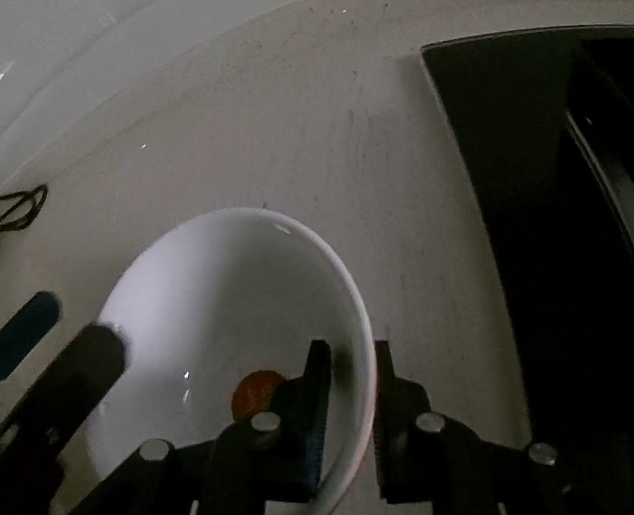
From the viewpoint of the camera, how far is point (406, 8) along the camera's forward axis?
0.210 meters

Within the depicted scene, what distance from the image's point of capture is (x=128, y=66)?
245 mm

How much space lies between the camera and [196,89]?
0.270 meters

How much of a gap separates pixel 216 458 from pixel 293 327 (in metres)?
0.074

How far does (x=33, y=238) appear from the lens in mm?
340

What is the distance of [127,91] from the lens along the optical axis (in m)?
0.265

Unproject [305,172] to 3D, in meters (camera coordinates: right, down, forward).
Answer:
(-0.006, -0.045, 0.195)

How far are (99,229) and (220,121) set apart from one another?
0.427ft

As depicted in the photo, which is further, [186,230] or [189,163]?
[189,163]

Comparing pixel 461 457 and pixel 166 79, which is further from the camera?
pixel 166 79

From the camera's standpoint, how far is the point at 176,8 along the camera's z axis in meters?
0.211

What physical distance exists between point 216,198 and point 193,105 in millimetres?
119

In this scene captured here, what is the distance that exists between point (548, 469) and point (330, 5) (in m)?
0.274

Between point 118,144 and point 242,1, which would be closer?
point 242,1

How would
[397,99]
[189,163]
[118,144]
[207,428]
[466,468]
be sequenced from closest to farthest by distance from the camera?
[466,468] < [207,428] < [397,99] < [189,163] < [118,144]

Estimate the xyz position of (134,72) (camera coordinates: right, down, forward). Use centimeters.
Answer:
(-15.2, -15.1, 25.1)

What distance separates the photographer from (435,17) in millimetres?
209

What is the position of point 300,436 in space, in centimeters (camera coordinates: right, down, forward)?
(-0.5, 4.3, 8.4)

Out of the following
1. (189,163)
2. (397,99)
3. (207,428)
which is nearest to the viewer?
(207,428)

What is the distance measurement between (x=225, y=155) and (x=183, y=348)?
0.426 ft

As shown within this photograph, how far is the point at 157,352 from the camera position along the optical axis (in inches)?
6.14

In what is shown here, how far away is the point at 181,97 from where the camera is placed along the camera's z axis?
27.4cm

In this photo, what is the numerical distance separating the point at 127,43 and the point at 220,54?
0.079m
